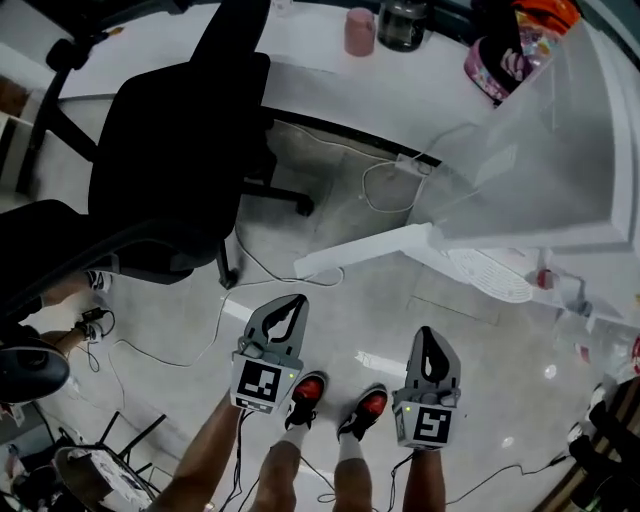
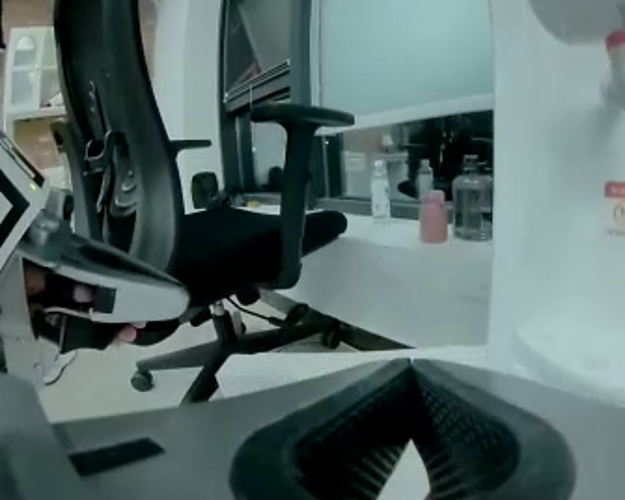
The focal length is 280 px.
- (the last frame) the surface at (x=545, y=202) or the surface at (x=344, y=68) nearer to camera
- The surface at (x=545, y=202).
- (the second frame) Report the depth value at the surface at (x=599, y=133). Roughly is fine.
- 117 mm.
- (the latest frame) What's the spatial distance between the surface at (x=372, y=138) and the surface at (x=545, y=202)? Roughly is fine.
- 1001 mm.
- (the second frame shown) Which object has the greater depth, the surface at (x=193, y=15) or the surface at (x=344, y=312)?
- The surface at (x=193, y=15).
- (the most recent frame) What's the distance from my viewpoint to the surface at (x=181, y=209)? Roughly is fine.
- 433 mm.
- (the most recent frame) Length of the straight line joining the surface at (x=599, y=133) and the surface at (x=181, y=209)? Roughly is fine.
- 498 mm.
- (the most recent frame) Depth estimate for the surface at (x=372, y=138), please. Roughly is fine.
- 1068 mm.
